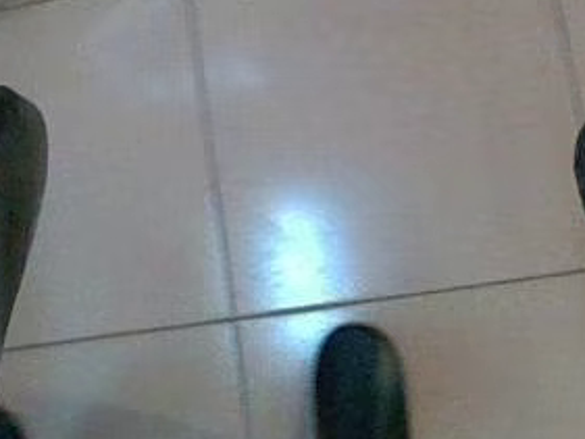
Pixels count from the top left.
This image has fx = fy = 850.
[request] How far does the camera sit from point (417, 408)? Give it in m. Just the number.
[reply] 0.663
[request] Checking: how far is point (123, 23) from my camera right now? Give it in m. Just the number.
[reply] 0.705
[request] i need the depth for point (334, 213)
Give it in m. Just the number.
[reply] 0.676
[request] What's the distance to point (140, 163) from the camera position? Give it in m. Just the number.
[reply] 0.698
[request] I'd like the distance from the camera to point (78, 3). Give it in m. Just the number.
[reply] 0.710
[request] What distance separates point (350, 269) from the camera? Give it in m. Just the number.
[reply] 0.672
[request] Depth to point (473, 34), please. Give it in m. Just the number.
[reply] 0.665
